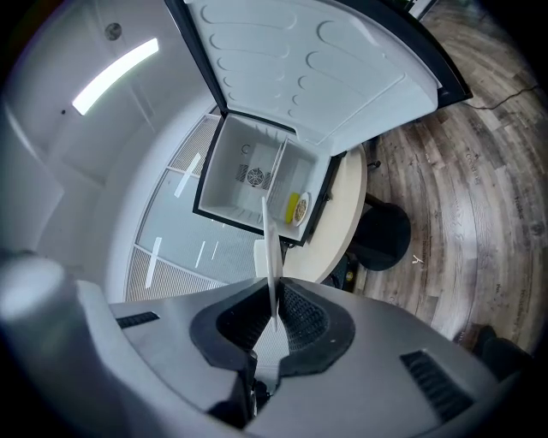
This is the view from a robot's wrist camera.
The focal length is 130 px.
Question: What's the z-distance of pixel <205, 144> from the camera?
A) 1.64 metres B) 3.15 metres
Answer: A) 1.64 metres

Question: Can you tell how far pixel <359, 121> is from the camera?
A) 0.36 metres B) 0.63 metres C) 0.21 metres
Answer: C) 0.21 metres

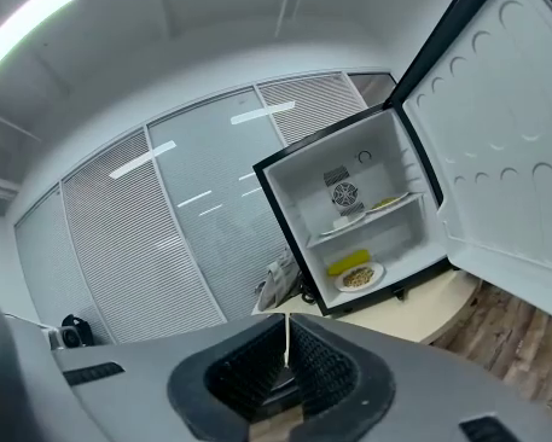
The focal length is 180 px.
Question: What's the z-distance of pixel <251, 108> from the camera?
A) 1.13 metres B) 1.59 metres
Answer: B) 1.59 metres

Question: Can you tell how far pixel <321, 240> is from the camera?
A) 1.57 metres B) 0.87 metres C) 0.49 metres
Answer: C) 0.49 metres

